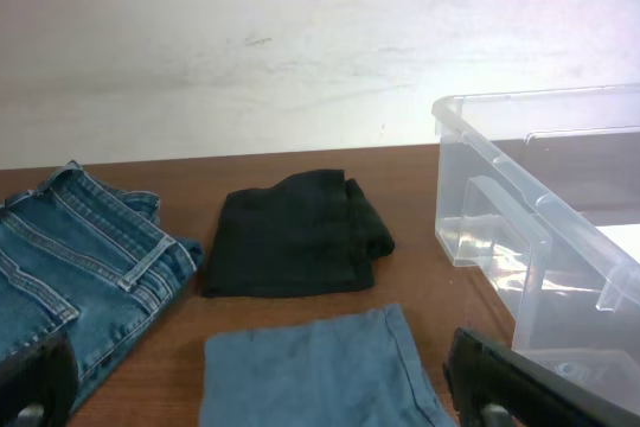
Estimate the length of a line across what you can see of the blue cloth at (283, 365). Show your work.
True size ≈ 13.3 cm
Opposite edges: (206, 365), (421, 365)
Apparent size = 421 − 206 = 215 px
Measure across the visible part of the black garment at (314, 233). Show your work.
True size ≈ 18.1 cm
Opposite edges: (216, 233), (388, 233)
Apparent size = 388 − 216 = 172 px
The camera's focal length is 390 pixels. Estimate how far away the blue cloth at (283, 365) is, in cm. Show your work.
Depth = focal length × true size / apparent size = 390 × 13.3 / 215 = 24.1 cm
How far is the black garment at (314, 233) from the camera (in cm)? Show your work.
Depth = focal length × true size / apparent size = 390 × 18.1 / 172 = 41.0 cm
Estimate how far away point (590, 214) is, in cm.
40.2
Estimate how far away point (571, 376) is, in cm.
23.5
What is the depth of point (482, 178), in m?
0.300
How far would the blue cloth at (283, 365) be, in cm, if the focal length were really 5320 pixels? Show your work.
Depth = focal length × true size / apparent size = 5320 × 13.3 / 215 = 329.1 cm
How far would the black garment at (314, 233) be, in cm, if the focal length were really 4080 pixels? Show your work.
Depth = focal length × true size / apparent size = 4080 × 18.1 / 172 = 429.3 cm
